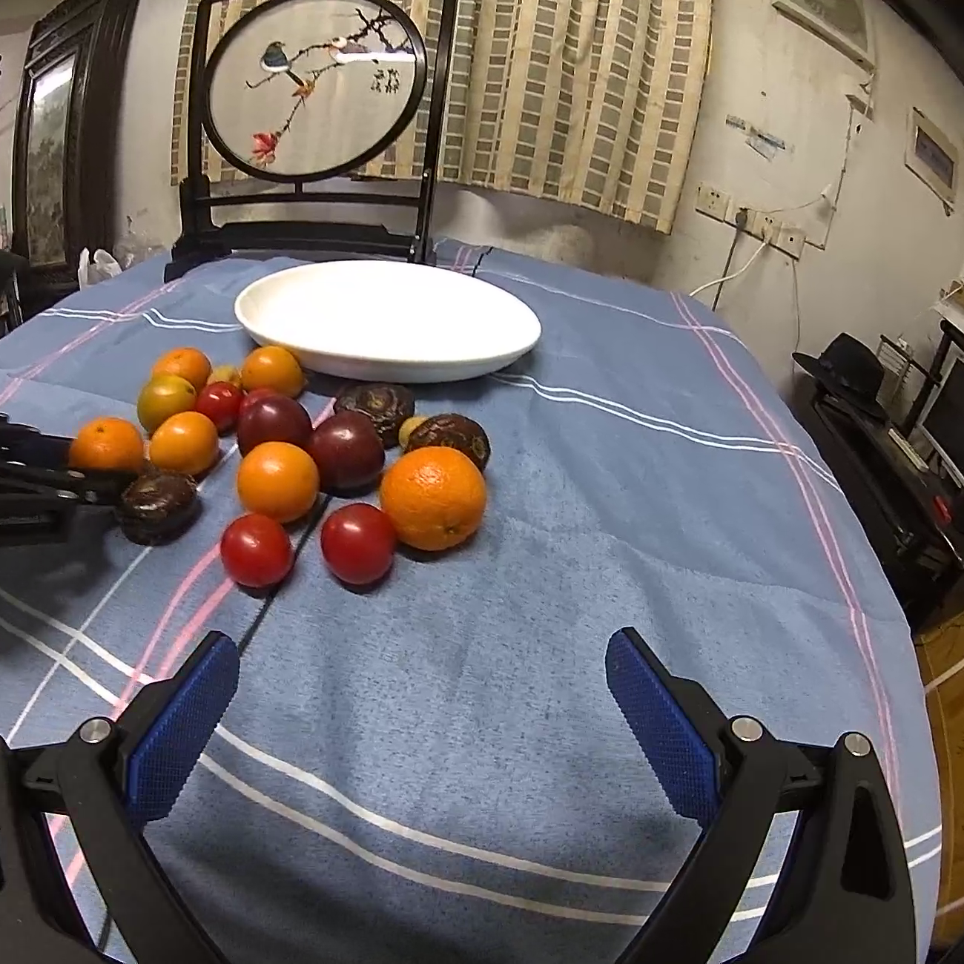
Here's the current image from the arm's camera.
Of the large orange at (431,493) and the tomato at (357,537), which is physically wider? The large orange.
If the gripper picked up the white plate at (354,319), would it bring it closer to the camera or farther from the camera to place it at the tomato at (357,537)? Closer.
camera frame: the location of the large orange at (431,493) relative to the white plate at (354,319), as left/right, up/down, forward/back distances? (in cm) 6.6 centimetres right, then 16.0 centimetres down, then 20.1 centimetres back.
